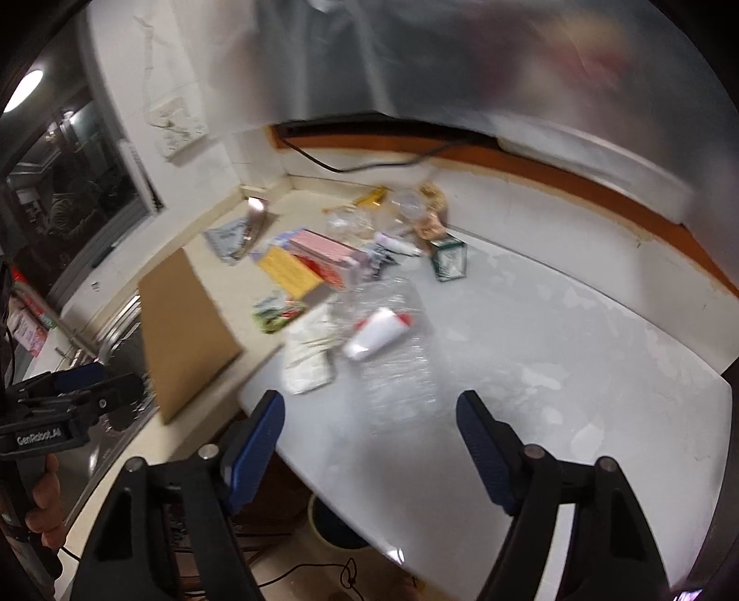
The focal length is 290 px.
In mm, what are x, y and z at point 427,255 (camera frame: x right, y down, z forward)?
(79, -86, 383)

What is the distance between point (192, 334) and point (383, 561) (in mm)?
832

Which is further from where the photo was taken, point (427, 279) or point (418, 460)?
point (427, 279)

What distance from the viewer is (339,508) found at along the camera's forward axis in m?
0.208

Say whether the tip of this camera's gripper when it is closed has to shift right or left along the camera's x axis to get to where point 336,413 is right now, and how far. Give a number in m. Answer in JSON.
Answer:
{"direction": "left", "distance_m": 0.034}

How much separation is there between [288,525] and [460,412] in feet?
2.795

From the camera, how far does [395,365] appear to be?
11.35 inches

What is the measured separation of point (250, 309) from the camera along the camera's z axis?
386mm

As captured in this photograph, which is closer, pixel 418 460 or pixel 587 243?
pixel 418 460

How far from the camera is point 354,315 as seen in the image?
0.338 meters

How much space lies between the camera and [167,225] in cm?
57.0

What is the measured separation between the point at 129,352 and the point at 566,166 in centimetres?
82.3

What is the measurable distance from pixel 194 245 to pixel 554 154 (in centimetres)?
72.3

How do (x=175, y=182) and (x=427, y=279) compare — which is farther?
(x=175, y=182)

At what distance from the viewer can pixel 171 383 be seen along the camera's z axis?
321mm

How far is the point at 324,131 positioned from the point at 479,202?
31.7cm

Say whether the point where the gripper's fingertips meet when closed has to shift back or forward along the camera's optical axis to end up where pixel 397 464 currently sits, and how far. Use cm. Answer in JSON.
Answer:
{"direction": "forward", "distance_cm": 9.6}

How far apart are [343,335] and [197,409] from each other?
8.17 inches

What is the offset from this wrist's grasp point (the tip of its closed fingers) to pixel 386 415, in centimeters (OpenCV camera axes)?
(1.4, 5.5, 12.7)

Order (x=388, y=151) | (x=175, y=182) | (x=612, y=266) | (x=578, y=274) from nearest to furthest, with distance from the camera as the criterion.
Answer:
(x=612, y=266) → (x=578, y=274) → (x=388, y=151) → (x=175, y=182)

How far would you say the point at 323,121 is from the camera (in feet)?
1.318

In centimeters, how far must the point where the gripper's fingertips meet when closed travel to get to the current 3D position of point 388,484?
13.7

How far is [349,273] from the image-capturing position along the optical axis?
32.6cm

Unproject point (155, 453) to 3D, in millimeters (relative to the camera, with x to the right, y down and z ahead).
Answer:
(-282, 177, 261)

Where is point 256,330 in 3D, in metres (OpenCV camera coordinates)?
(-0.152, 0.016, 0.357)

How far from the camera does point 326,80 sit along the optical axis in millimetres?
276

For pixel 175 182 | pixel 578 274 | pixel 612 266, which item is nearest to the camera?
pixel 612 266
